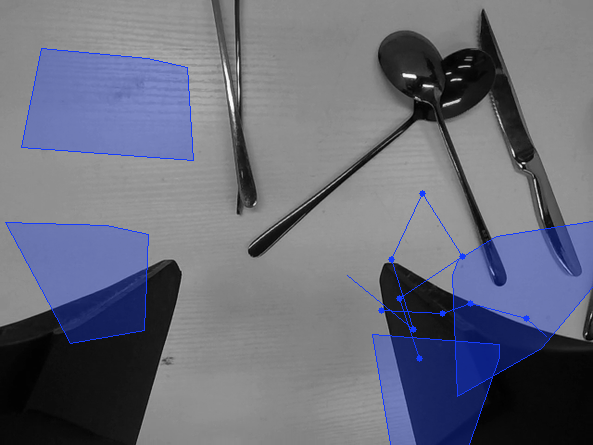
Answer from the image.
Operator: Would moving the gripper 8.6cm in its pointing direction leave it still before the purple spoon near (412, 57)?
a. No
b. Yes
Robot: b. Yes
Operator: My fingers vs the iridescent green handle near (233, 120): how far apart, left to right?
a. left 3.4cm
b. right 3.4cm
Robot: a. left 3.4cm
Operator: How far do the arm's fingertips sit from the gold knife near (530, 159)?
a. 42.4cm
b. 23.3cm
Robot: b. 23.3cm
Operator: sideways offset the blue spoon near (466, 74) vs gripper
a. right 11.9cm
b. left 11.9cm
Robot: a. right 11.9cm
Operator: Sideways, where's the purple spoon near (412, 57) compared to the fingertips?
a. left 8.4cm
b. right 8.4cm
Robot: b. right 8.4cm
